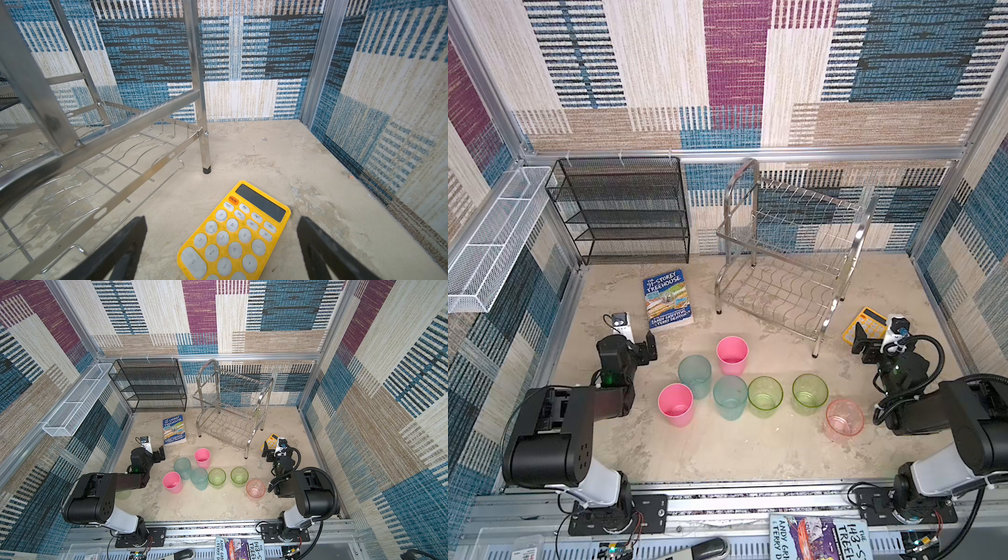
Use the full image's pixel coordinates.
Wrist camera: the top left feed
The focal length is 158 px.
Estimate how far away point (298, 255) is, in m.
0.189
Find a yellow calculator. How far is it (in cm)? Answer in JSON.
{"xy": [234, 237], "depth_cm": 19.5}
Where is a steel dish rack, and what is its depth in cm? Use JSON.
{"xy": [136, 124], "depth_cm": 14.7}
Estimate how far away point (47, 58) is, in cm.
41.2
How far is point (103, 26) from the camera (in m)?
0.385
